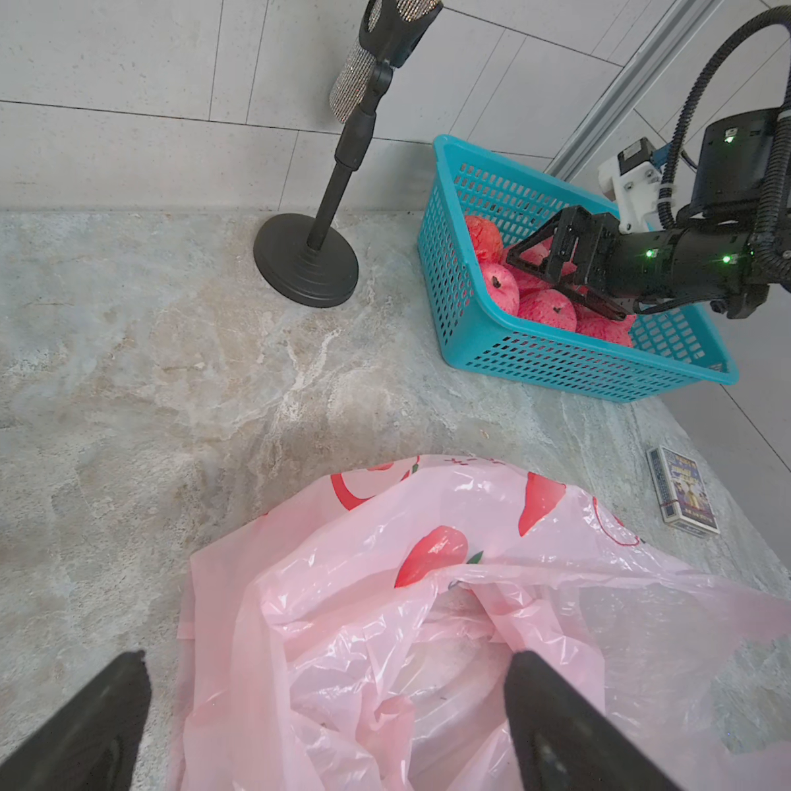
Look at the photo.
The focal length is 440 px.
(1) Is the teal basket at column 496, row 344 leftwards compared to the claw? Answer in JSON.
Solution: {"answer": false}
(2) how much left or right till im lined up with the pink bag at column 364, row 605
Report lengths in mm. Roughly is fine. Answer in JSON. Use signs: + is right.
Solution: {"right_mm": 15}
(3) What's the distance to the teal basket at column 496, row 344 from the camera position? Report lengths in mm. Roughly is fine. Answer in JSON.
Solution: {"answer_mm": 417}
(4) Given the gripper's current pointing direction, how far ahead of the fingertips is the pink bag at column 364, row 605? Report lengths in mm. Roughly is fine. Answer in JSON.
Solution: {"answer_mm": 96}
